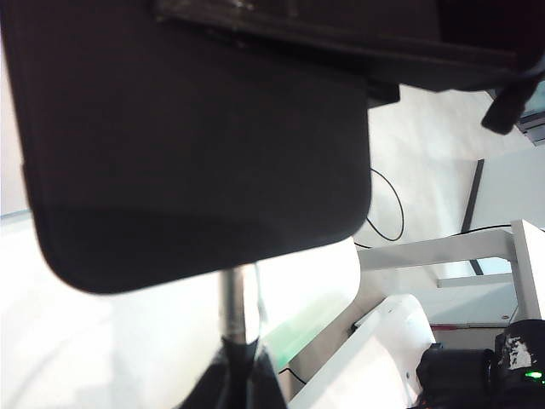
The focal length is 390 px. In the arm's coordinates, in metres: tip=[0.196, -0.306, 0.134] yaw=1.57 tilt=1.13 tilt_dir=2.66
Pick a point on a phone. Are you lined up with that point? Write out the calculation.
Phone: at (197, 145)
Going straight down, the gripper lands at: (29, 366)
Gap right in the picture ≈ -0.030 m (measured parallel to the ground, though from here the point appears right of the landing spot)
Gap up in the picture ≈ 0.041 m
Picture right, in the arm's axes = (cos(yaw), sin(yaw)) = (cos(1.57), sin(1.57)) = (0.001, 1.000)
Picture up, in the arm's axes = (-sin(yaw), cos(yaw)) = (-1.000, 0.001)
Move = gap right × picture right + gap up × picture up = -0.030 × (0.001, 1.000) + 0.041 × (-1.000, 0.001) = (-0.041, -0.030) m
Target = tip + move = (0.196, -0.306) + (-0.041, -0.030) = (0.155, -0.336) m
Distance to move = √((-0.041)² + (-0.030)²) = 0.051 m
Lined up (within 0.02 m)? 0.051 ≥ 0.02, so no
